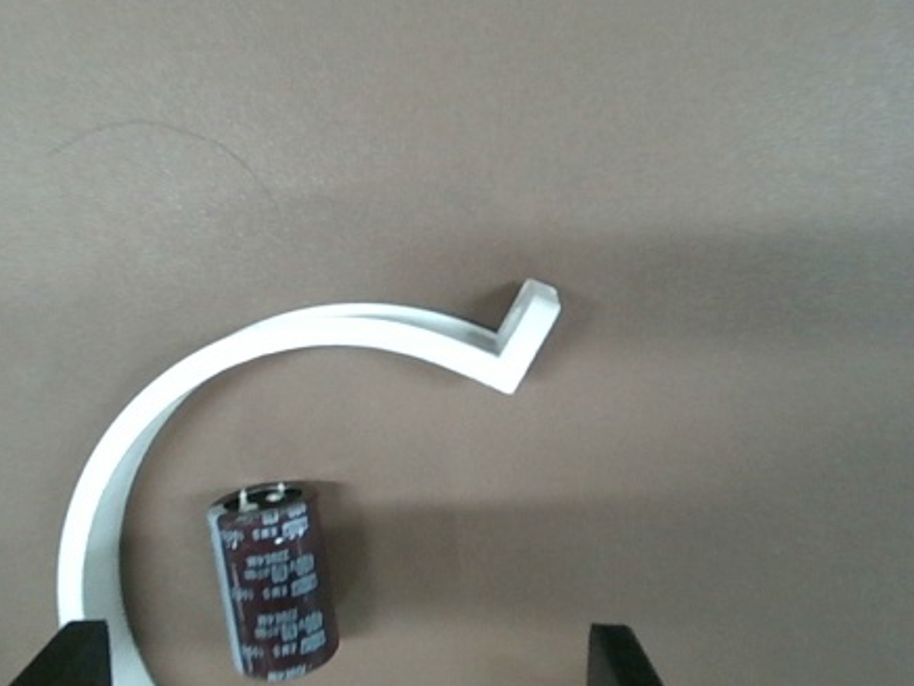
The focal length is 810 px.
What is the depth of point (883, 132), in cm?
20.9
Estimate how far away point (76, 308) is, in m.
0.230
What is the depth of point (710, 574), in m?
0.231
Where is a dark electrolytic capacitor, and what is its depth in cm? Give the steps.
Location: (264, 526)
Opposite edges: (221, 591), (326, 572)
Size in pixels = sqrt((326 - 221)^2 + (591 - 572)^2) = 107 px
Physical size: about 2.8 cm
Distance = focal length * physical size / size in pixels = 810 * 2.8 / 107 = 21.2 cm
